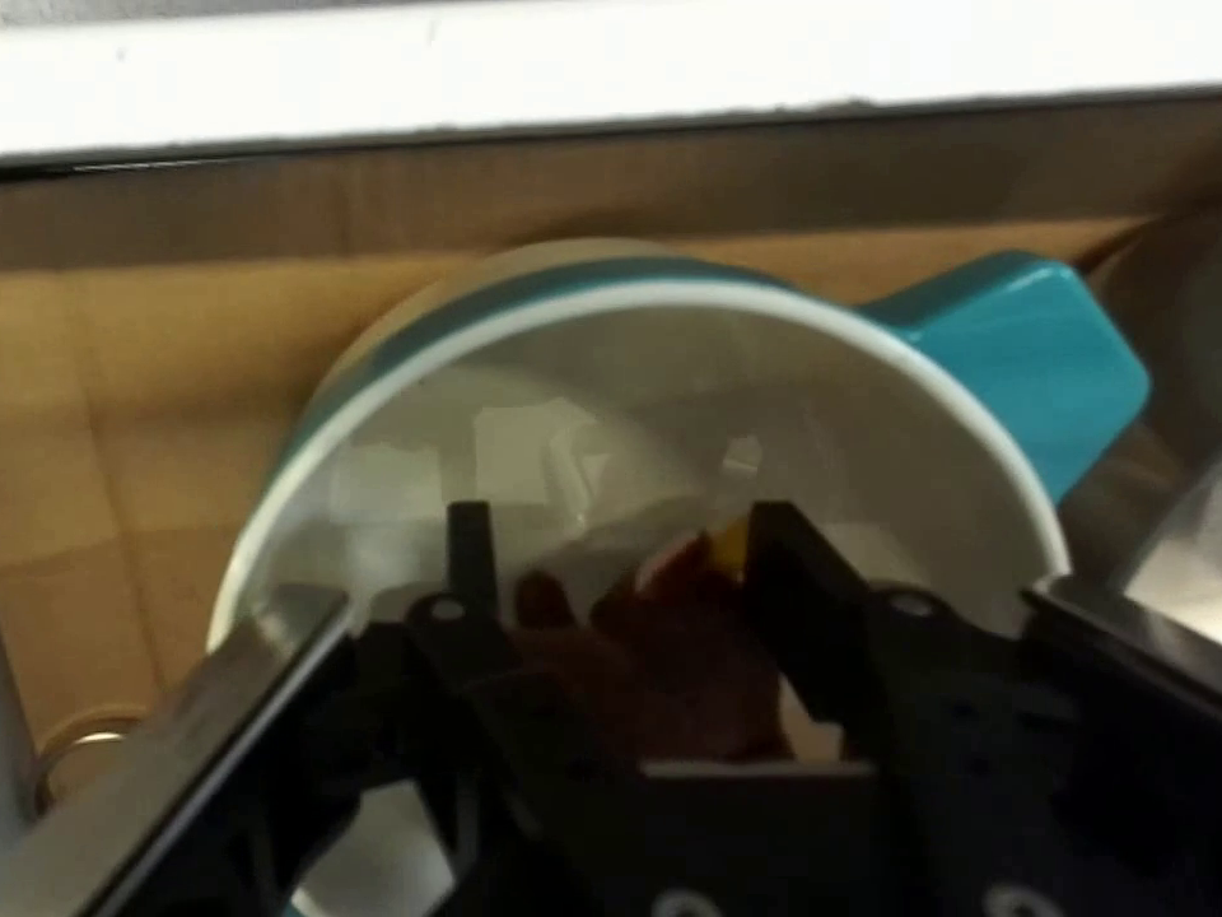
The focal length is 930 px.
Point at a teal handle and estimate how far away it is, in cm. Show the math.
Position in the image: (1022, 363)
Edge pixels: (947, 274), (1115, 437)
Span in pixels = √((1115 − 947)² + (437 − 274)²) = 234 px
Actual span ≈ 4.0 cm
Distance = focal length × actual span ÷ span in pixels = 930 × 4.0 ÷ 234 = 15.9 cm
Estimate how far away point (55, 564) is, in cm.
19.3
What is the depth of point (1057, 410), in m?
0.161
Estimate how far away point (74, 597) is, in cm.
19.6
